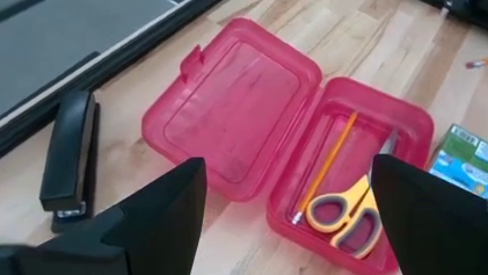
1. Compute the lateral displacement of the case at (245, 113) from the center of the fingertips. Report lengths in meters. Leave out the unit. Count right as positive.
-0.020
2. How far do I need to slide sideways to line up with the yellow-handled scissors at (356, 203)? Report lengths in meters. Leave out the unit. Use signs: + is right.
0.100
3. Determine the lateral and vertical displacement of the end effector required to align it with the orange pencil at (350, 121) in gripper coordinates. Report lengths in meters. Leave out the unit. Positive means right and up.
(0.111, -0.121)
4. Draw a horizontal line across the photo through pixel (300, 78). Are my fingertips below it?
yes
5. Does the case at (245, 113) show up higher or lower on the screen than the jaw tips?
higher
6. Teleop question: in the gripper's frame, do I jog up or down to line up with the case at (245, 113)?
down
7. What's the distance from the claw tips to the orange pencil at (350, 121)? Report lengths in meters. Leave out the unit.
0.378
